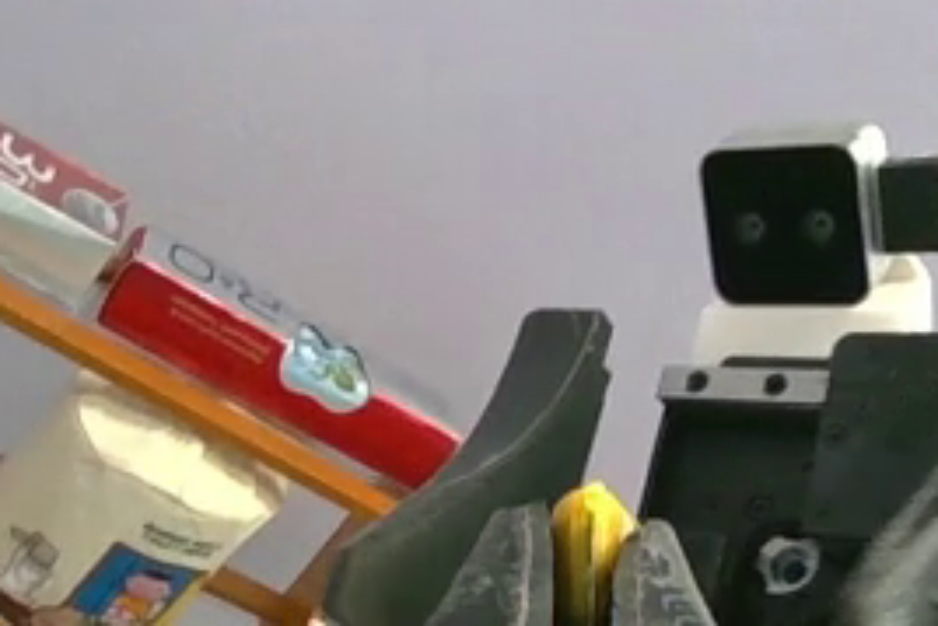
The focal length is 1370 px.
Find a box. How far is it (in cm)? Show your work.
Location: (176, 306)
Opposite edges: (255, 407), (306, 315)
Span in pixels = √((306 - 255)² + (407 - 315)²) = 105 px
Real span ≈ 5.3 cm
Depth = focal length × real span / span in pixels = 1370 × 5.3 / 105 = 69.2 cm
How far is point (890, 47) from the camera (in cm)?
80.6
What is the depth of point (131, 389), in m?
0.626
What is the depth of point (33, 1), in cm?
86.6
